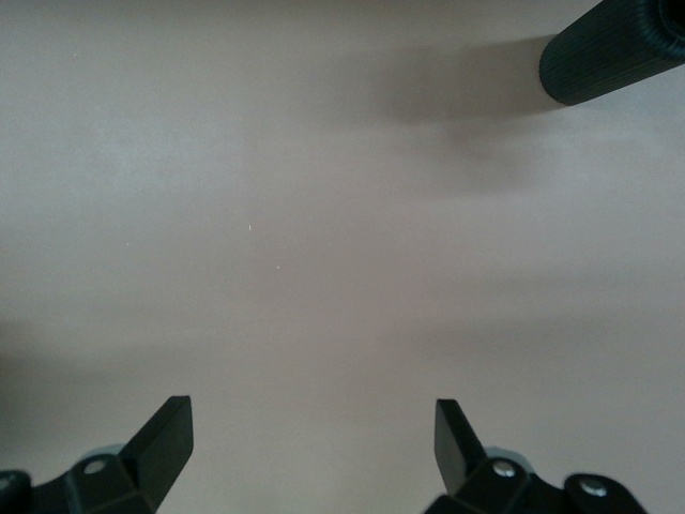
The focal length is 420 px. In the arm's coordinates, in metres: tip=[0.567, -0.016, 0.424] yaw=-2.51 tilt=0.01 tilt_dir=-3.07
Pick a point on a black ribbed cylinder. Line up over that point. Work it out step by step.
Black ribbed cylinder: at (626, 42)
Going straight down, the gripper lands at: (332, 264)
Offset right in the image: about 0.278 m
Offset up in the image: about 0.229 m
Image right, in the arm's axes = (cos(yaw), sin(yaw)) = (cos(-2.51), sin(-2.51)) = (-0.807, -0.590)
Image up, in the arm's axes = (-sin(yaw), cos(yaw)) = (0.590, -0.807)
Move = offset right * image right + offset up * image up = 0.278 * (-0.807, -0.590) + 0.229 * (0.590, -0.807) = (-0.089, -0.349) m
Goal = tip + move = (0.567, -0.016) + (-0.089, -0.349) = (0.478, -0.365) m
Distance to move = sqrt((-0.089)^2 + (-0.349)^2) = 0.360 m
Already lined up (within 0.02 m)? 0.360 >= 0.02, so no
